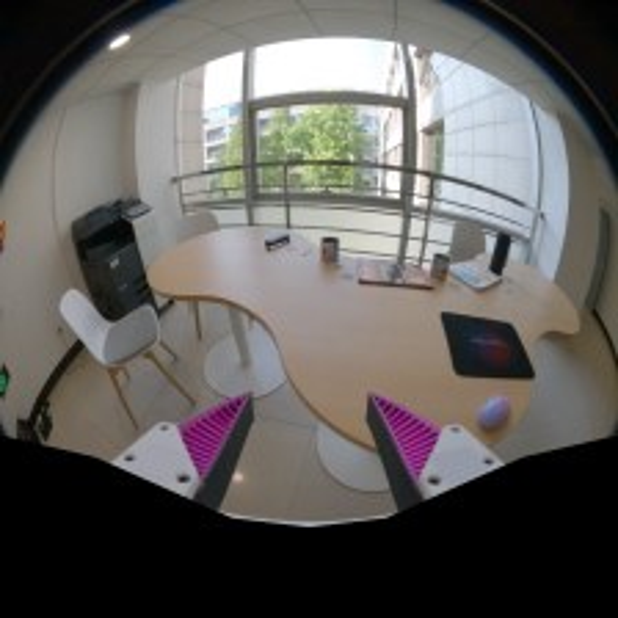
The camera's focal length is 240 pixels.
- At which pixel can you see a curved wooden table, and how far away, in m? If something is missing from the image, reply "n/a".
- (346, 318), 0.64 m
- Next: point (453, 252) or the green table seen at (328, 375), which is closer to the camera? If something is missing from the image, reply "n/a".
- n/a
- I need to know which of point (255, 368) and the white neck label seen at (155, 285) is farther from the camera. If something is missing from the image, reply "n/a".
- n/a
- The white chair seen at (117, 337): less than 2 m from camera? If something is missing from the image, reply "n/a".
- Yep.
